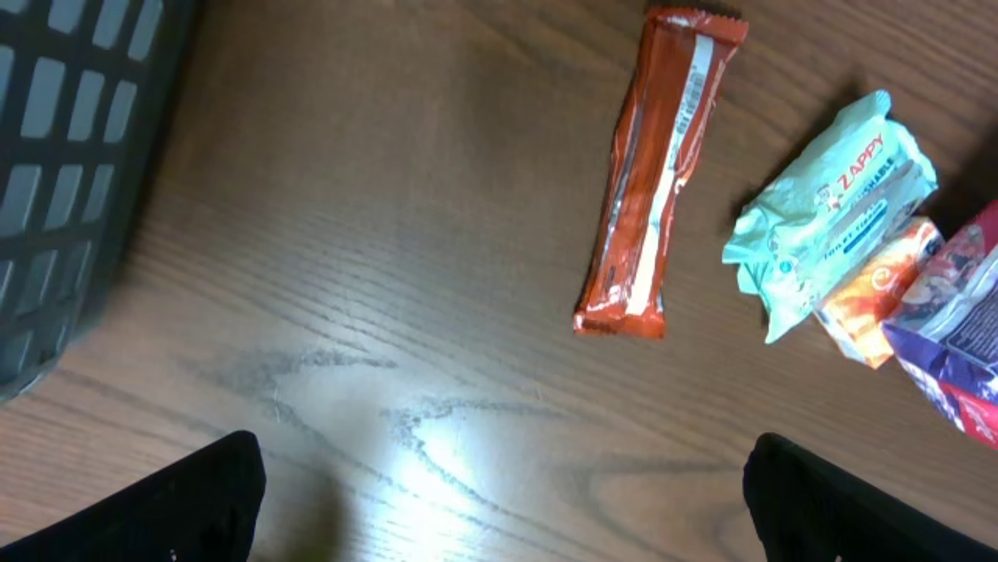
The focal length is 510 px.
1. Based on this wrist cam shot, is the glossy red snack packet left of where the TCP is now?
no
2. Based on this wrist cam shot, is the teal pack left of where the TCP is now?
no
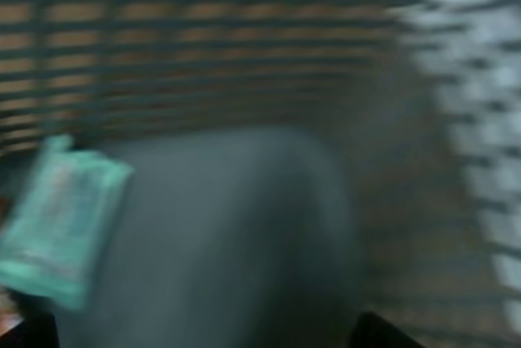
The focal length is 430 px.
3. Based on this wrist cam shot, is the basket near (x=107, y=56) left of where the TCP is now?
yes
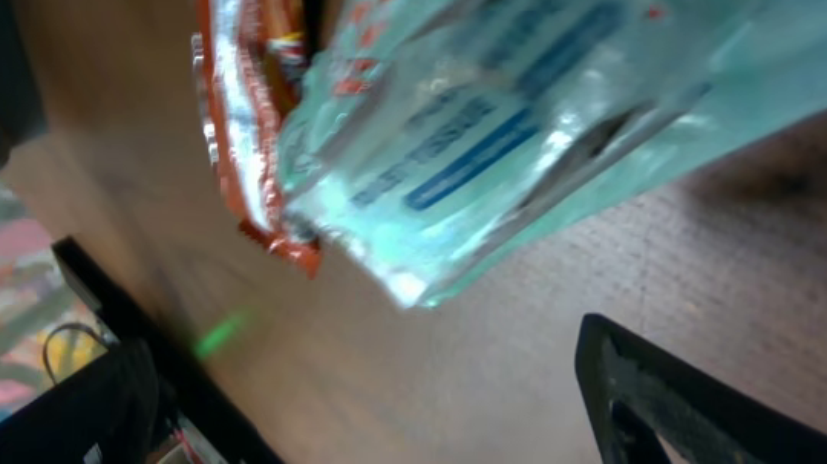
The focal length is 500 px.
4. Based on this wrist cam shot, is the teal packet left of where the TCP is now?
no
